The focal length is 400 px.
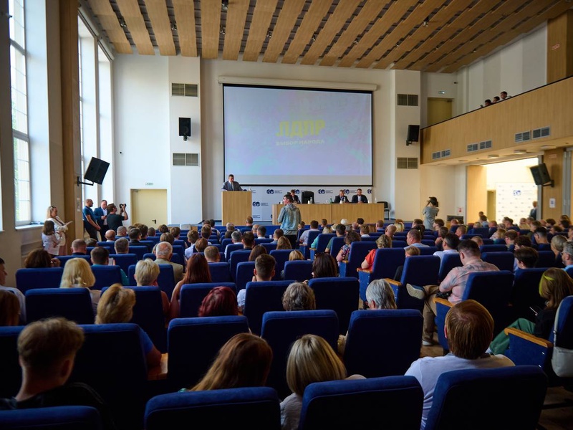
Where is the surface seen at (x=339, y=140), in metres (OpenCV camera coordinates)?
(2.05, -2.84, 15.31)

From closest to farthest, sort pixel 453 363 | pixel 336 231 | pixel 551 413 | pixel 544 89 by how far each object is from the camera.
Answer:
pixel 453 363
pixel 551 413
pixel 336 231
pixel 544 89

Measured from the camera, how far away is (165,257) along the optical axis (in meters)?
4.43

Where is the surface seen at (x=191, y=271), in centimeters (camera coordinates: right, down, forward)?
(-80, 47, 340)

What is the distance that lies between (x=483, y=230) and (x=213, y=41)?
980 centimetres

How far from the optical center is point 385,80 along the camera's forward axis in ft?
52.1

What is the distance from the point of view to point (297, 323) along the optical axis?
220 cm

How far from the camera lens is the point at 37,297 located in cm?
273

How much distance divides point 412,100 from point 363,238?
1109cm

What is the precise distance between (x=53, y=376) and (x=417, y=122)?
53.5 feet

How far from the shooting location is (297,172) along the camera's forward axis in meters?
14.9

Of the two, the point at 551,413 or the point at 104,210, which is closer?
the point at 551,413

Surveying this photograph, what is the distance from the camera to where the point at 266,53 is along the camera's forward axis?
14071 millimetres

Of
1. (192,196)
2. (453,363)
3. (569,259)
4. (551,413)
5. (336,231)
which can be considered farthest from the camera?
(192,196)

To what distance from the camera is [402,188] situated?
51.9 ft

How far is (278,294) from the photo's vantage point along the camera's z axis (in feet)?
10.0

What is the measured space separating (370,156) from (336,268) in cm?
1246

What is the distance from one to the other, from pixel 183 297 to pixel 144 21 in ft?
36.7

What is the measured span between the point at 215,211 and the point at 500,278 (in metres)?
12.2

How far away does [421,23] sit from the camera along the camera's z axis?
11797mm

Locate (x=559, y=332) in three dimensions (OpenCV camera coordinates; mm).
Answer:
(1655, 711, 2403)

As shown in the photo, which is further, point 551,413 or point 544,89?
point 544,89

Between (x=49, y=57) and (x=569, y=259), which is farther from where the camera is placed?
(x=49, y=57)
